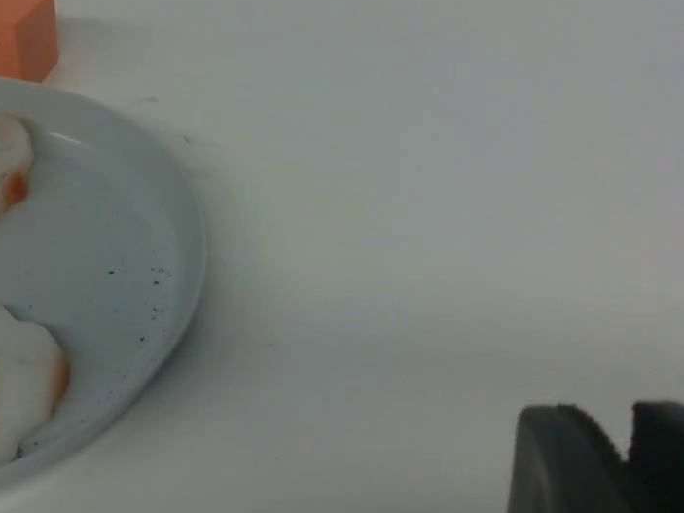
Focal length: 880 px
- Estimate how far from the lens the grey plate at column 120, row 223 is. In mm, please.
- 313 mm.
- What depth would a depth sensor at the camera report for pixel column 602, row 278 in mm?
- 334 mm.
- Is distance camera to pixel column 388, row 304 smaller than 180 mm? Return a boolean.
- False
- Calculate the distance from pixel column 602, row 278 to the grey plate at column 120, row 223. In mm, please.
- 177 mm.
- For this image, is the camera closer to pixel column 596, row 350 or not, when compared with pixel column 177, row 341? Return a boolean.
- False
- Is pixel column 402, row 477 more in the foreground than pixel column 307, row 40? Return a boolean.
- True
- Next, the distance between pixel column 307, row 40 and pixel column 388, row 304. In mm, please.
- 169 mm.
